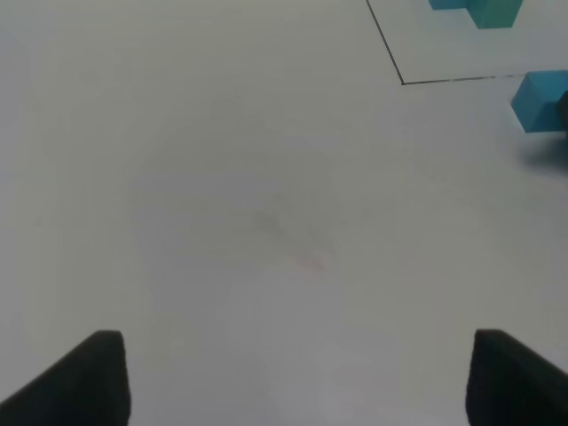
The forward distance from the fingertips along the gripper's pointing direction to the blue cube seen at (541, 99) is 383 mm.
To line up with the blue cube seen at (541, 99), the gripper must shift right.
